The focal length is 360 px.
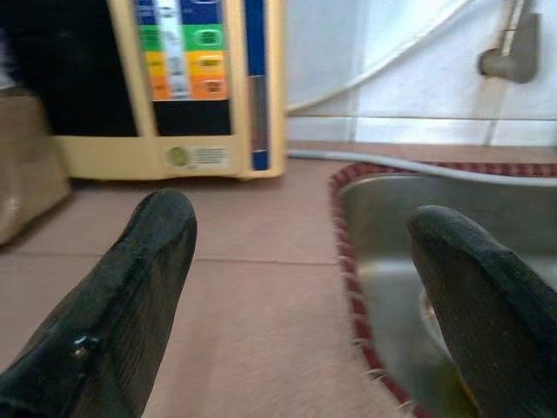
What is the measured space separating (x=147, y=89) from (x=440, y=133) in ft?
1.267

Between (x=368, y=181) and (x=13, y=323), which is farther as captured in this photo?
(x=368, y=181)

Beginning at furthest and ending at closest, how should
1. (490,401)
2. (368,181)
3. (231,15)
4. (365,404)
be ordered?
(368,181) > (231,15) > (365,404) > (490,401)

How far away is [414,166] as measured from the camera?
41.8 cm

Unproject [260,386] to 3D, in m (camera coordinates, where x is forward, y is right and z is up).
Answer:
(0.184, -0.012, -0.095)

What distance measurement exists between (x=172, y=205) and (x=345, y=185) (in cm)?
32.5

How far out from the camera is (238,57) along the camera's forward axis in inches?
11.30

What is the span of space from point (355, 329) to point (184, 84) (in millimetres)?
236

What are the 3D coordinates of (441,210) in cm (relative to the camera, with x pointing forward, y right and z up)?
(9.7, 4.5, -0.1)

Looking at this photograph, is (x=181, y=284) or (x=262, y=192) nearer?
(x=181, y=284)

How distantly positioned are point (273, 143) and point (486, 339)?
0.279m

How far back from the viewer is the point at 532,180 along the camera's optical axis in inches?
16.16

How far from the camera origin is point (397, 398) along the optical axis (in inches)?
6.99

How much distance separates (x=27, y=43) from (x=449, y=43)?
446mm

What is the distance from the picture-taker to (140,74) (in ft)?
0.950

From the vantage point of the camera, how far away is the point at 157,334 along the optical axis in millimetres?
74

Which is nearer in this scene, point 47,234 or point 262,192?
point 47,234

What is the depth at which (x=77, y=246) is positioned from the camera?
0.282 meters

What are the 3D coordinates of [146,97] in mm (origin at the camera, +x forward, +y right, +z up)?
(299, -117, 96)

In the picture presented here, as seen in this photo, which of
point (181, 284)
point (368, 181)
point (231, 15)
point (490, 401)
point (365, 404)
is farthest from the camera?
point (368, 181)

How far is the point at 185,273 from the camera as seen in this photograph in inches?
3.74

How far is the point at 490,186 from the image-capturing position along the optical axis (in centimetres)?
41.8

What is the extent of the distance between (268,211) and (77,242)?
0.545ft
